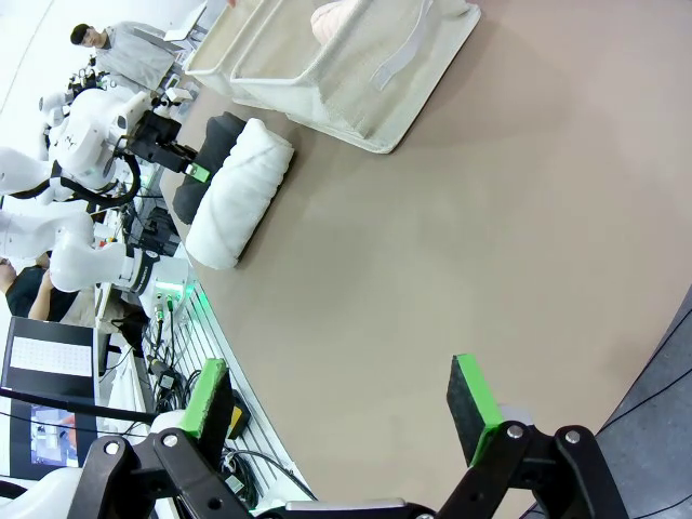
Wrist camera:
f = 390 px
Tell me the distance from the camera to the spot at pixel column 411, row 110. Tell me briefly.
Estimated at 38.4cm.
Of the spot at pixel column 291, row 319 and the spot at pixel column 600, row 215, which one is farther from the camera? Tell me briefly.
The spot at pixel column 291, row 319, it's more distant.
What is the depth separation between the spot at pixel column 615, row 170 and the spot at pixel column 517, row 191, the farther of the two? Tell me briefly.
Estimated 5.7cm.
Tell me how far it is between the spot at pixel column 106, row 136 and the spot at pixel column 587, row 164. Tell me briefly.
Somewhere around 74.2cm.
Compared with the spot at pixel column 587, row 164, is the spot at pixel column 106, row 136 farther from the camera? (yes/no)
yes
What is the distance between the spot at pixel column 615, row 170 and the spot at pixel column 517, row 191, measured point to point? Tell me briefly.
About 8.4cm, straight-line.
